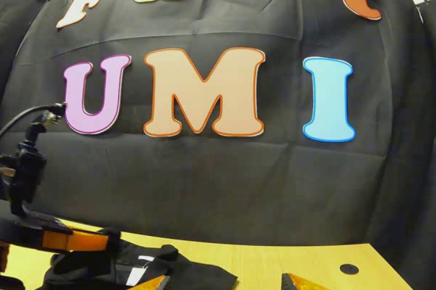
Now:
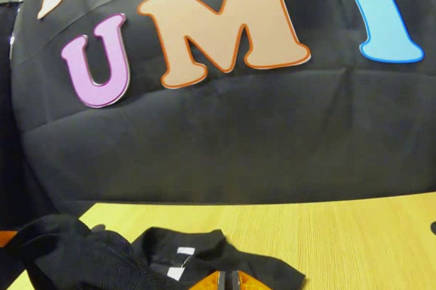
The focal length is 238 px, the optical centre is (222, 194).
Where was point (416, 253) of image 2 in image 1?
[325, 283]
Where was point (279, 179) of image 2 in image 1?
[218, 224]
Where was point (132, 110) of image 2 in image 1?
[110, 144]
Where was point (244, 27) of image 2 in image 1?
[219, 98]
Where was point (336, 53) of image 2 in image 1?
[284, 129]
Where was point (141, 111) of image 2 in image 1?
[118, 147]
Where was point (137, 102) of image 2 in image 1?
[117, 138]
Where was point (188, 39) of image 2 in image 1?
[174, 97]
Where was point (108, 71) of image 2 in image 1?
[101, 104]
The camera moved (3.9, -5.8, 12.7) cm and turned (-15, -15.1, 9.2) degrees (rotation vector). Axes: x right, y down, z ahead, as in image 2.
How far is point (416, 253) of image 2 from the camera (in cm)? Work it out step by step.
Same point in image 1: (325, 283)
Lens distortion: too large to triangulate
Estimated depth ≈ 32.4 cm
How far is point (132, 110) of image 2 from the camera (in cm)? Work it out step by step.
Same point in image 1: (110, 144)
Lens distortion: too large to triangulate
Estimated depth ≈ 57.8 cm
